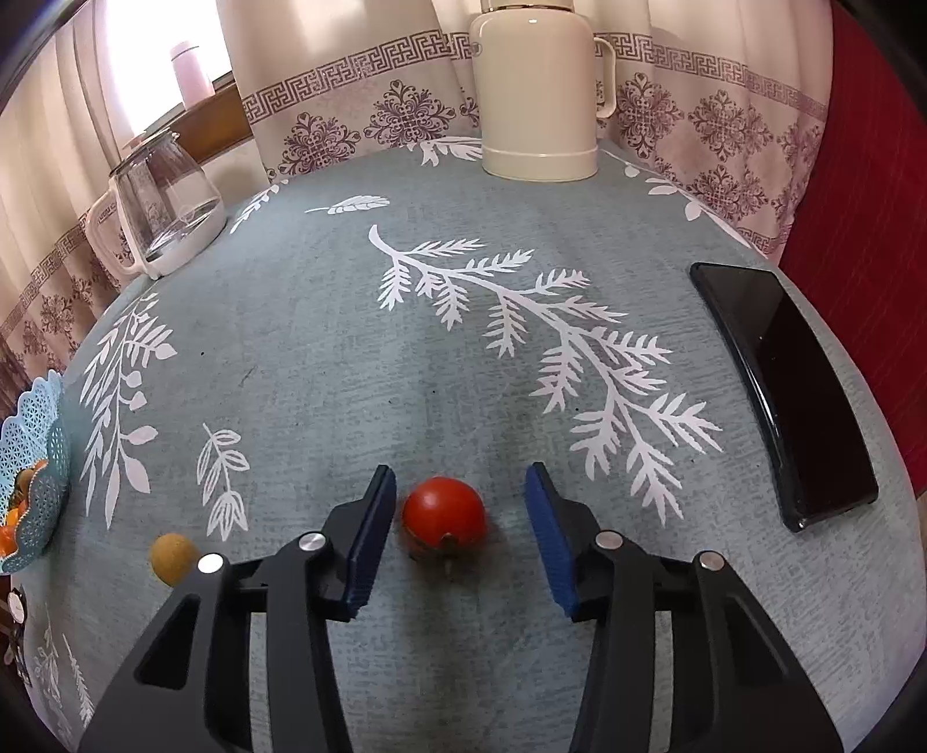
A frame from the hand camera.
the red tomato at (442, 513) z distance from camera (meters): 0.102
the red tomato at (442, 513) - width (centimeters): 2.7
